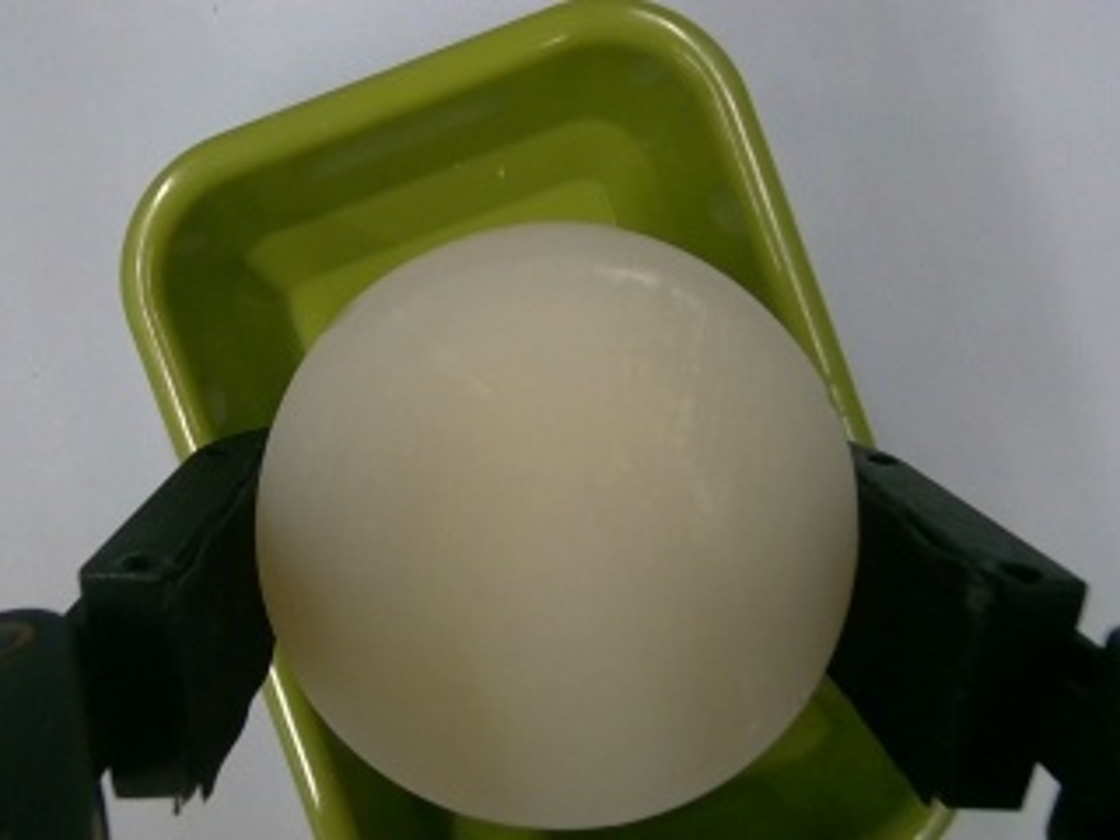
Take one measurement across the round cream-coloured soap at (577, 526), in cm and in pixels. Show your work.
Physical span ≈ 6.0 cm
Endpoints: (260, 526), (855, 526)
Apparent span = 855 - 260 = 595 px
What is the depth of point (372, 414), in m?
0.073
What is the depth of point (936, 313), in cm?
13.9
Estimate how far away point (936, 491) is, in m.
0.079
